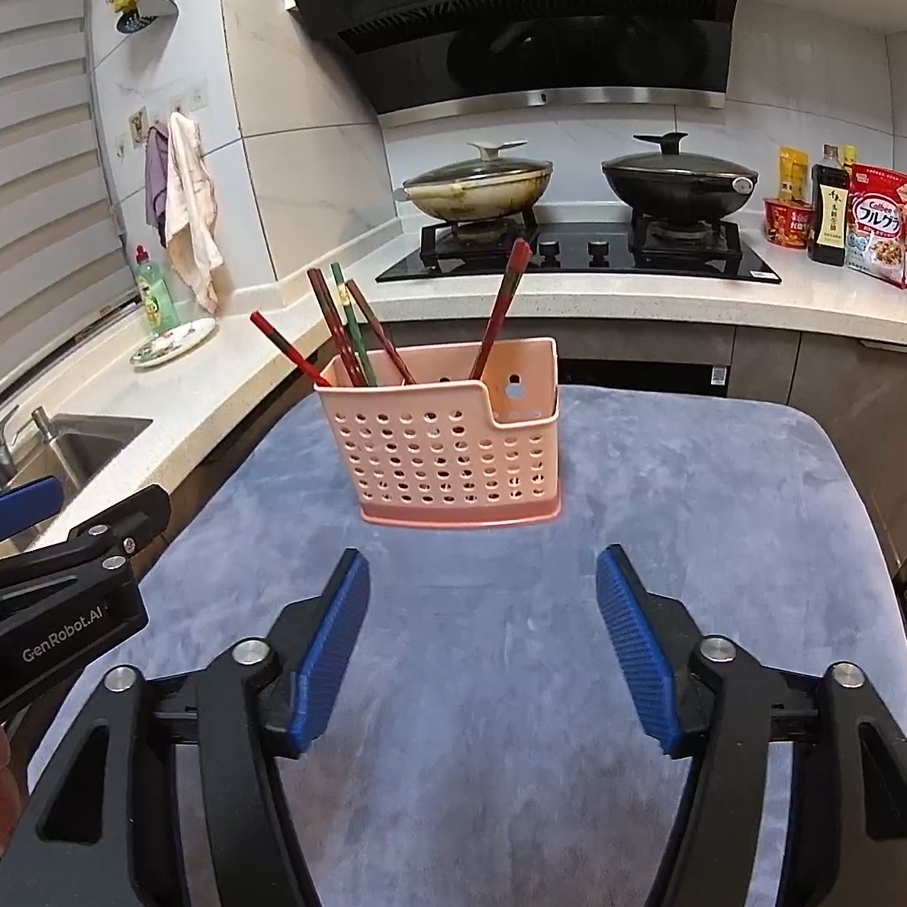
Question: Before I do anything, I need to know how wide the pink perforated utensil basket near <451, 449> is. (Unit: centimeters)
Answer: 17.9 cm

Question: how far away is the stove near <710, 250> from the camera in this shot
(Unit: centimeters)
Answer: 79.3 cm

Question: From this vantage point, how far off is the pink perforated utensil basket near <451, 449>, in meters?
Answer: 0.367 m

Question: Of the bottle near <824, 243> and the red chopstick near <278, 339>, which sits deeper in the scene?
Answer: The bottle

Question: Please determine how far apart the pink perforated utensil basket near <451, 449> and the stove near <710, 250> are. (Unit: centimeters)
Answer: 73.6 cm

